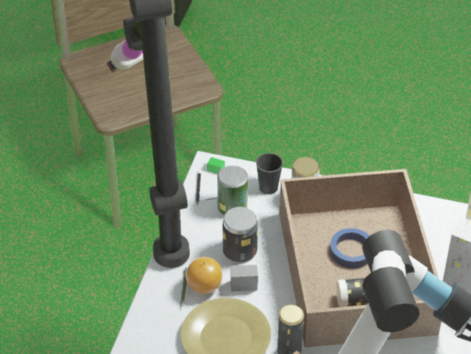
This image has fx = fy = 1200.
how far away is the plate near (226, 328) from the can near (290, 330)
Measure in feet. The distance is about 0.6 ft.
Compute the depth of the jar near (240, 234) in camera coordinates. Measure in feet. About 9.0 ft from the camera.
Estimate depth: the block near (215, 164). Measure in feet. 9.8 ft, roughly.
